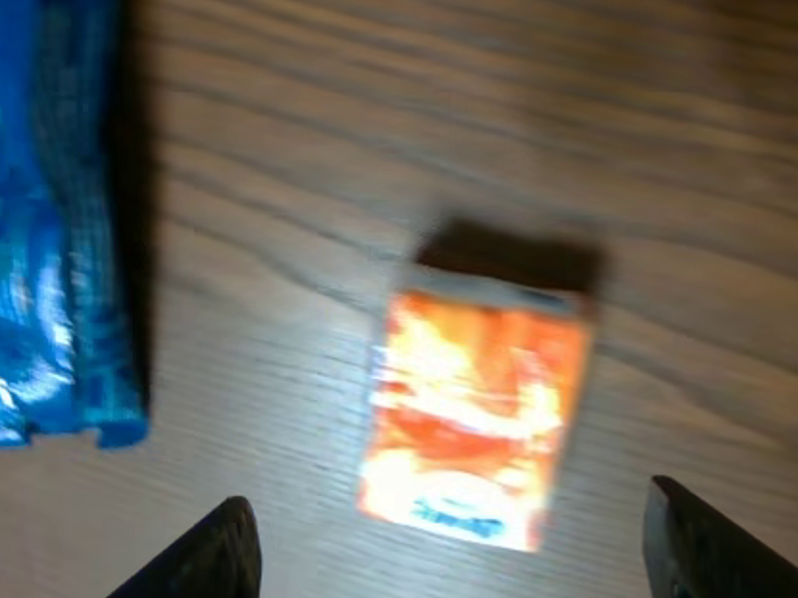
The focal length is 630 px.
the orange carton at (481, 364) end-to-end length (centimetres): 7
the orange carton at (481, 364) real width (centimetres): 5
the orange carton at (481, 364) z distance from camera (centimetres): 16
